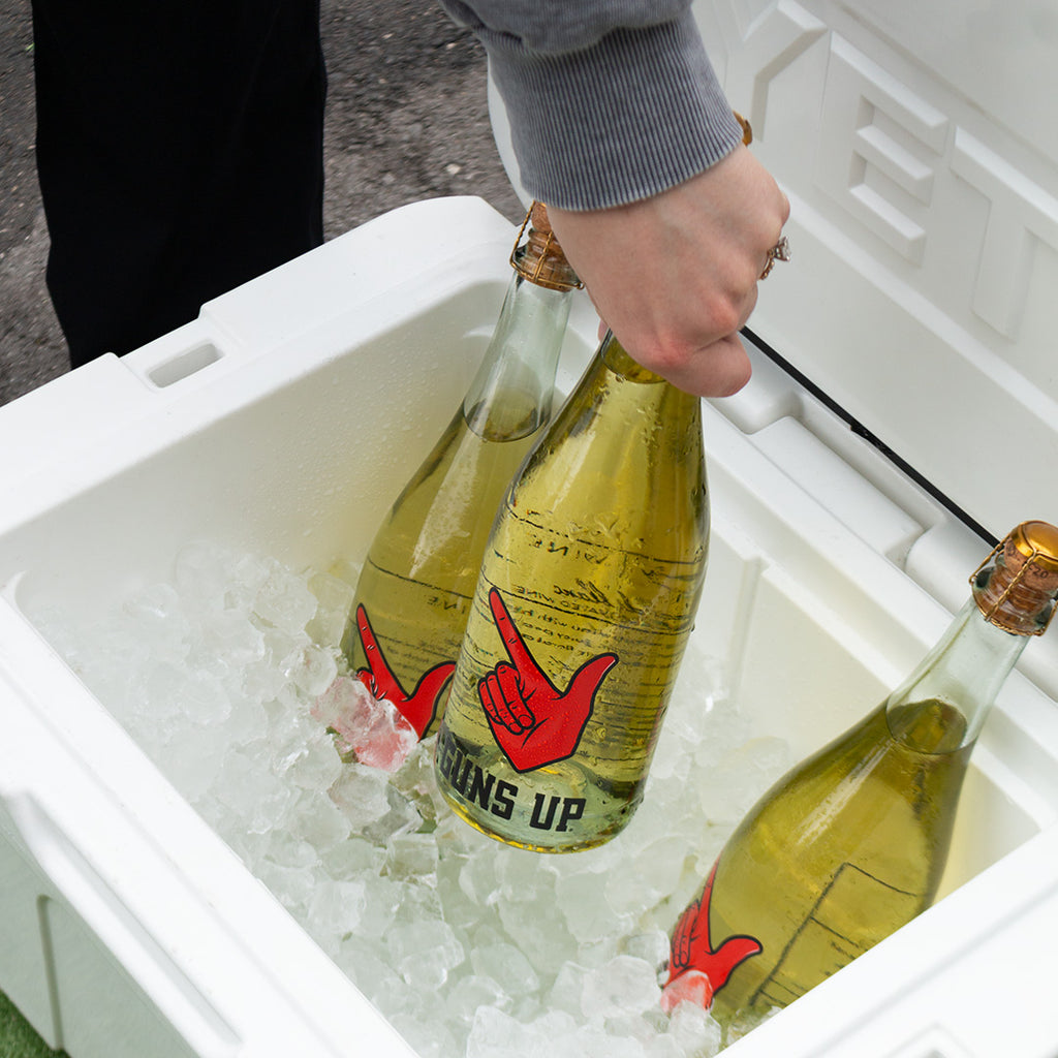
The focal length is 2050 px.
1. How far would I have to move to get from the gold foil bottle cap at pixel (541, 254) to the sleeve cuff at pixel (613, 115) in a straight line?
The distance from the gold foil bottle cap at pixel (541, 254) to the sleeve cuff at pixel (613, 115) is 174 millimetres.
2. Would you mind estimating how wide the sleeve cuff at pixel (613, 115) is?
The sleeve cuff at pixel (613, 115) is roughly 81 millimetres across.
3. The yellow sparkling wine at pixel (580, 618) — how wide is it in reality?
The width across the yellow sparkling wine at pixel (580, 618) works out to 99 millimetres.
